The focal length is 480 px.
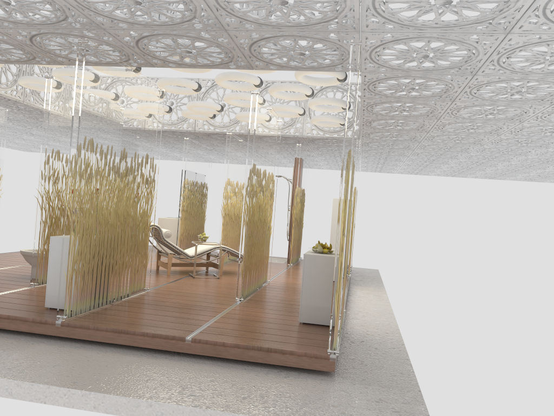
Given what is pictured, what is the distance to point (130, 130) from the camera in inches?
211

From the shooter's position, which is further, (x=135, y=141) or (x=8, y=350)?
(x=135, y=141)

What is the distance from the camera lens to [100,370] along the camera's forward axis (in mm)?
3671

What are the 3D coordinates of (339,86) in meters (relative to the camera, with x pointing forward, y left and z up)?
(10.35, -1.35, 2.61)

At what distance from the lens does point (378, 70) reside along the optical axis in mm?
5324

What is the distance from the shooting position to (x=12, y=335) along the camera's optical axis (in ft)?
14.5

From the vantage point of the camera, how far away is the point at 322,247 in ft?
17.2

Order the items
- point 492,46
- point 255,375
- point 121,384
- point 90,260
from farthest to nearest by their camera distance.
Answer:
point 90,260 → point 492,46 → point 255,375 → point 121,384

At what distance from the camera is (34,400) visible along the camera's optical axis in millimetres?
3333

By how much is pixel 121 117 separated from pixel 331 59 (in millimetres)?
2321

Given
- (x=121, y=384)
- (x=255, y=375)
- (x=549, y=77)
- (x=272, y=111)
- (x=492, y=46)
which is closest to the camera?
(x=121, y=384)

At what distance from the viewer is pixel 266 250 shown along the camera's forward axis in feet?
23.8

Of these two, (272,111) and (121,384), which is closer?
(121,384)

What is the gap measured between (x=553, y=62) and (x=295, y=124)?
6.27 metres

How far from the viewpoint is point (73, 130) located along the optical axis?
443 cm

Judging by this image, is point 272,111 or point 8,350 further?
point 272,111

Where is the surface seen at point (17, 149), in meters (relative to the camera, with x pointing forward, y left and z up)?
(18.76, 10.15, 2.30)

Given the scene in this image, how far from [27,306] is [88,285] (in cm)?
70

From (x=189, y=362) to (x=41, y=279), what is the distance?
2.98m

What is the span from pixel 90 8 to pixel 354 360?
3928mm

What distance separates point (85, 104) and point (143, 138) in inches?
49.4

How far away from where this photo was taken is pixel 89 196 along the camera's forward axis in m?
4.65

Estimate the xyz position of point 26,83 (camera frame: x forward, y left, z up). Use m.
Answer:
(8.15, 4.25, 2.12)
